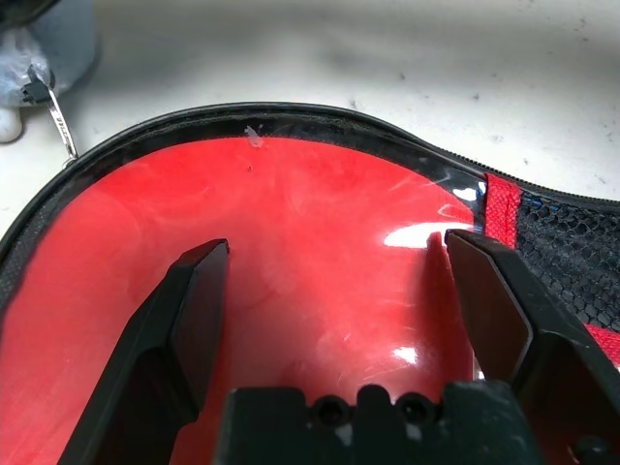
Using depth, how far is pixel [30, 328] from pixel [547, 212]? 0.175 m
distance camera pixel [273, 276] 0.125 m
For pixel [250, 418] and pixel [30, 328], whose distance to the camera is larger? pixel [30, 328]
Please tell me the depth of pixel [414, 382] as seen from the camera. 0.114 m
Order pixel [90, 294] and pixel [360, 27] by distance to the camera: which is closest? pixel [90, 294]
I want to know how far pixel [547, 212] is from the camera. 0.138 m
Please give distance of pixel [90, 294] from pixel [414, 382]. 0.103 m
